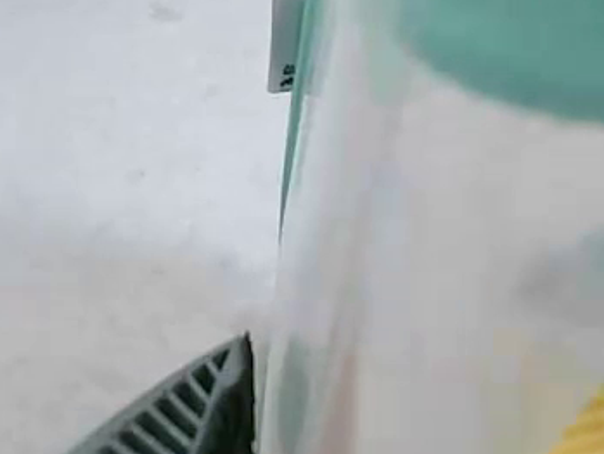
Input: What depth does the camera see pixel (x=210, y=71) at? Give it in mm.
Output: Roughly 368 mm.
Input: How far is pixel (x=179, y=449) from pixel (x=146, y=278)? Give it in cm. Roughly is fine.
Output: Roughly 18 cm.
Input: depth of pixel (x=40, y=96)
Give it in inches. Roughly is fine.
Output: Roughly 14 in.
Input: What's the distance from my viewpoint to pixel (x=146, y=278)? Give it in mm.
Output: Roughly 286 mm.
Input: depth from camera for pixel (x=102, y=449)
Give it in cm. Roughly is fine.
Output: Roughly 11 cm.
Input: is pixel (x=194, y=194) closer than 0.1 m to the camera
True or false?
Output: False.
